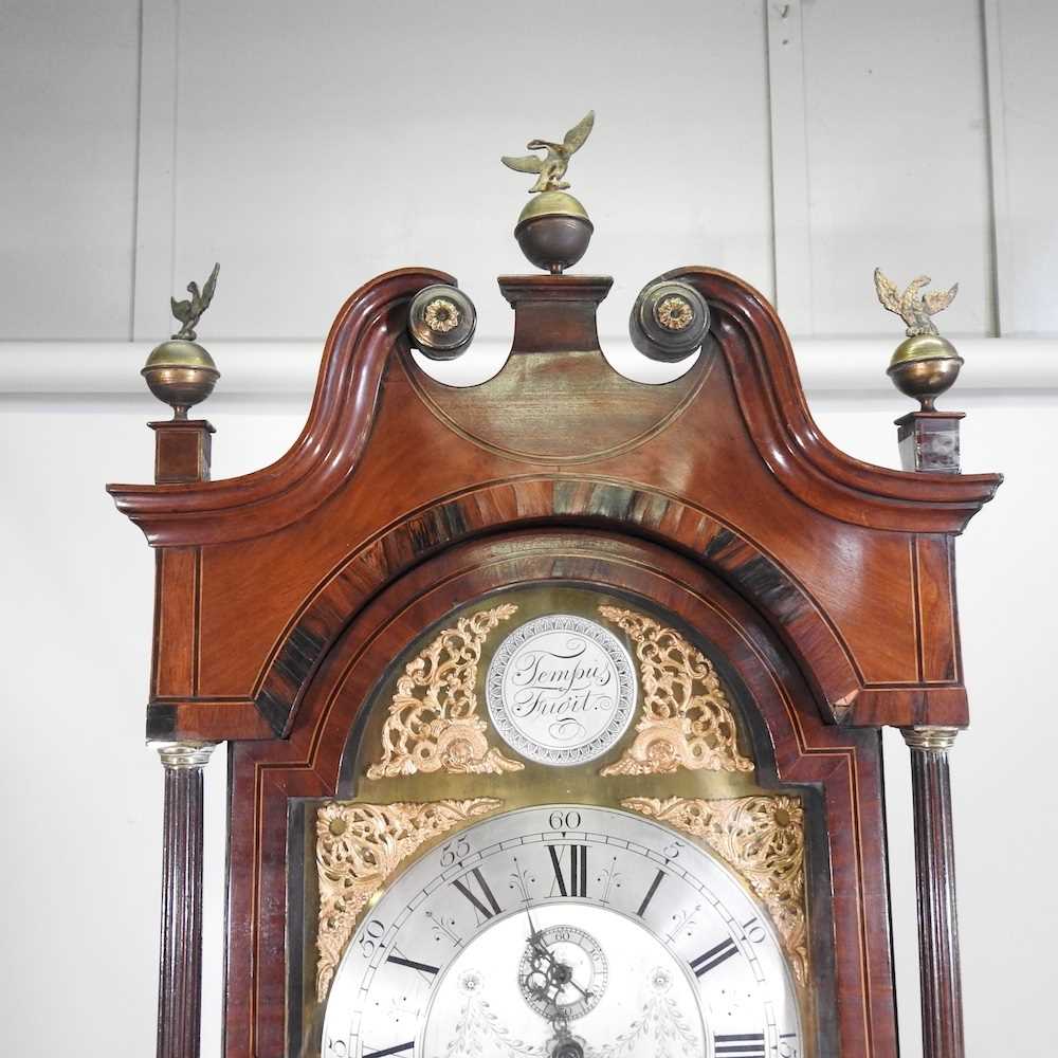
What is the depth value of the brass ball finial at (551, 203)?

That's 120.6 centimeters.

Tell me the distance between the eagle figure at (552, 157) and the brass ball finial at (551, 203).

The distance is about 4.2 centimeters.

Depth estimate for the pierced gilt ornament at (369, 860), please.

Estimated at 118.4 centimeters.

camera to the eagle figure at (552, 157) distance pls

I'd estimate 122.9 centimeters.

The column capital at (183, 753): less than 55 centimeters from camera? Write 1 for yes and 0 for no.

0

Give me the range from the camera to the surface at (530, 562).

It's about 119.5 centimeters away.

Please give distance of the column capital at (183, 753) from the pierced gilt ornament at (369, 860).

It's about 13.8 centimeters.

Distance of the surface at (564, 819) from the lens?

Maybe 119.1 centimeters.

